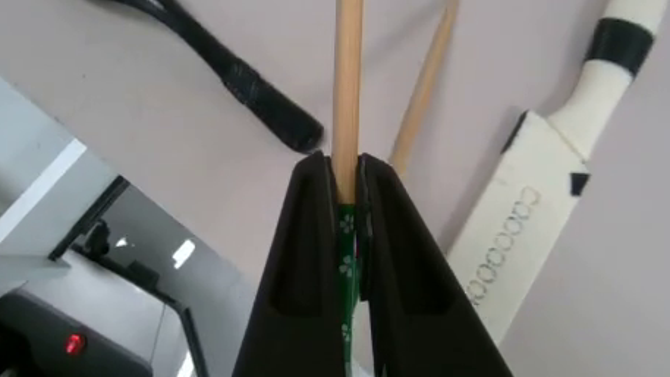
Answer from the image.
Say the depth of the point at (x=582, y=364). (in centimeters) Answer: Estimated at 26.3 cm.
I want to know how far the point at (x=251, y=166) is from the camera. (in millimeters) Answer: 243 mm or so.
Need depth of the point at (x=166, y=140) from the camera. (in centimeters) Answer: About 23.7 cm from the camera.
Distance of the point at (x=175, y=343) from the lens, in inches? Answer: Maybe 28.7 in.
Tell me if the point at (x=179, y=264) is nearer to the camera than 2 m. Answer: yes
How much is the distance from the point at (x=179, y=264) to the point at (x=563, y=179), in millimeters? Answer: Around 791 mm.
